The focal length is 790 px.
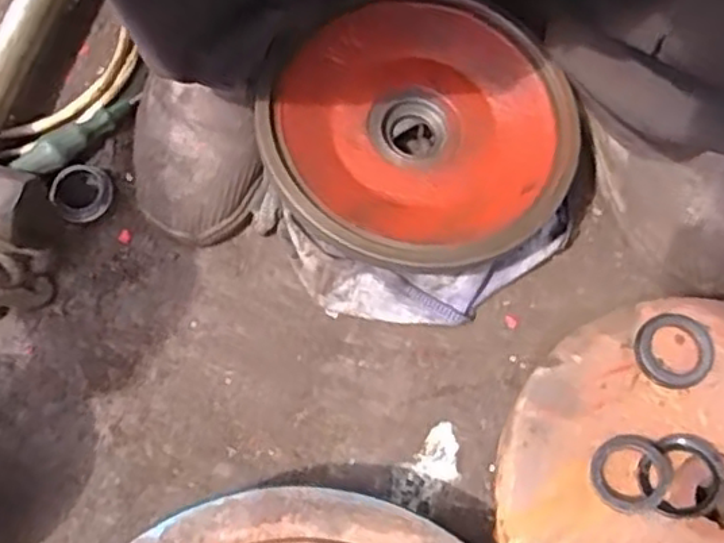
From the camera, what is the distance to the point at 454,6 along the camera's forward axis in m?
0.551

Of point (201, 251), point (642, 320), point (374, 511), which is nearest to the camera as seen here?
point (374, 511)

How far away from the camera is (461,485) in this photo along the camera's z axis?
502 mm

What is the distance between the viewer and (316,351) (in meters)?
0.529

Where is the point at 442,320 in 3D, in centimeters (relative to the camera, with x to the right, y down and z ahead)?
(5.3, 3.3, 52.6)

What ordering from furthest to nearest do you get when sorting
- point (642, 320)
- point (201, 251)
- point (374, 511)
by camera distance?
point (201, 251) → point (642, 320) → point (374, 511)

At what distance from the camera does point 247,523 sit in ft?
1.422

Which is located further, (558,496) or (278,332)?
(278,332)

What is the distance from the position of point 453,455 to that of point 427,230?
14.7cm

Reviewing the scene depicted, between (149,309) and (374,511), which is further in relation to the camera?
(149,309)

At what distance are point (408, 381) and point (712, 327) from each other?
0.190 metres

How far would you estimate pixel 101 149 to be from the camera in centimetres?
56.5

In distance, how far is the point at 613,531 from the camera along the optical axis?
447mm

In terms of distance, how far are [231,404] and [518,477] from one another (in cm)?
18.8

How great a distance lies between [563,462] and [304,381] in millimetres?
172

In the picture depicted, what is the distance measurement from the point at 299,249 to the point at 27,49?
0.244 metres

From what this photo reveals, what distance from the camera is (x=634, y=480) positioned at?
456mm

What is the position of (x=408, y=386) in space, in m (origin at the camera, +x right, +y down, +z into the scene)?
(0.031, 0.076, 0.520)

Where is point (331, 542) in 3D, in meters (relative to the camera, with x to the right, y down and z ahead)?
(-0.017, 0.148, 0.431)

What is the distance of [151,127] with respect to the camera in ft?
1.782

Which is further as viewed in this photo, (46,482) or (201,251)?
(201,251)

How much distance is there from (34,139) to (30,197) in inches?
2.74

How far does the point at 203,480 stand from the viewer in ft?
1.637
